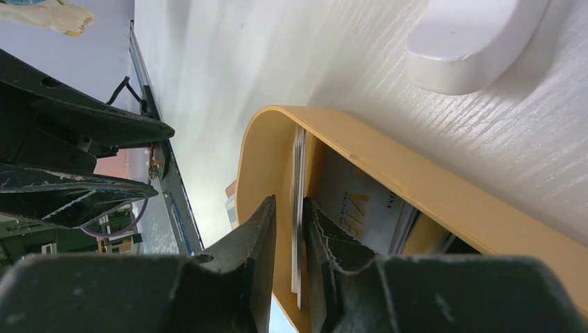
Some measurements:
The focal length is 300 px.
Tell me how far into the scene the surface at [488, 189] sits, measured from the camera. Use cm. The surface at [488, 189] sits about 11.3 centimeters away.
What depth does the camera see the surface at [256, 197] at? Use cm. Around 19.6 centimeters.
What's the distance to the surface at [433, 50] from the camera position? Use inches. Roughly 3.8 inches.
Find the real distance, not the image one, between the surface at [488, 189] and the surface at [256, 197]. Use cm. The distance is about 12.9 centimeters.
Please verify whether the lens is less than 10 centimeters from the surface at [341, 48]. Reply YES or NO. NO.
